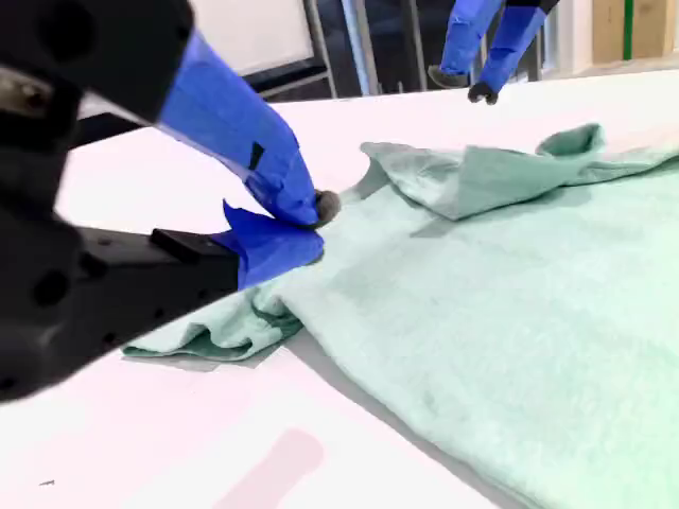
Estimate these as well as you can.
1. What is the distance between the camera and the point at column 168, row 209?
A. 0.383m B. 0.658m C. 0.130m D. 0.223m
A.
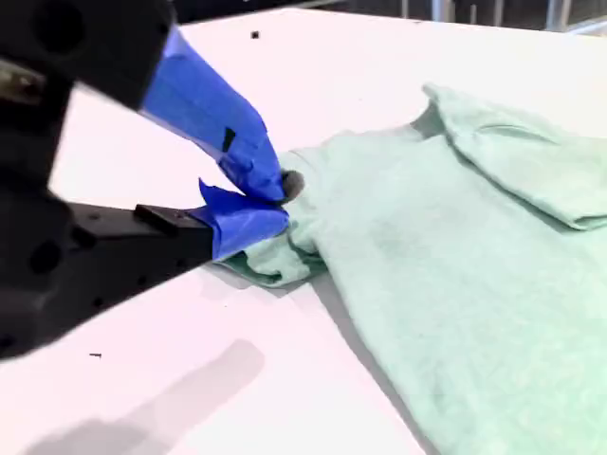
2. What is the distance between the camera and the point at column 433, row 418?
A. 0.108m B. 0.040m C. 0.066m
A.
